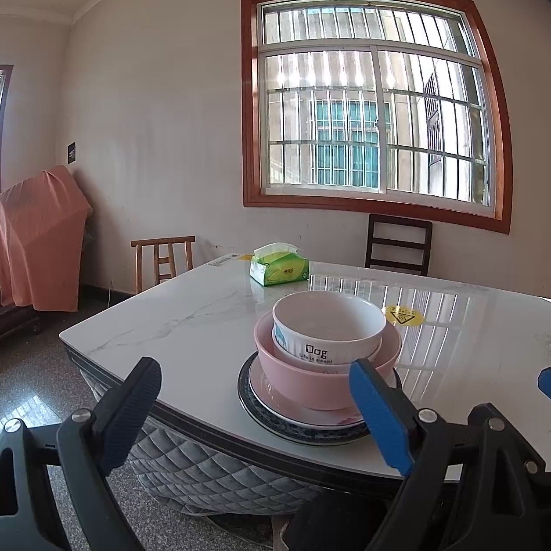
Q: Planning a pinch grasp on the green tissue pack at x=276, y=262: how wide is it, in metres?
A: about 0.150 m
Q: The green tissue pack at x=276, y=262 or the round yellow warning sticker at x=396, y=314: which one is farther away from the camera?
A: the green tissue pack
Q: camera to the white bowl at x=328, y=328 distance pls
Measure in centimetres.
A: about 28.9 cm
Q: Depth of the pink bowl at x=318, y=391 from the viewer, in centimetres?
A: about 20.9 cm
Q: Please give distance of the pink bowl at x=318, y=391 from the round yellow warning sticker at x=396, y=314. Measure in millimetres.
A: about 391 mm
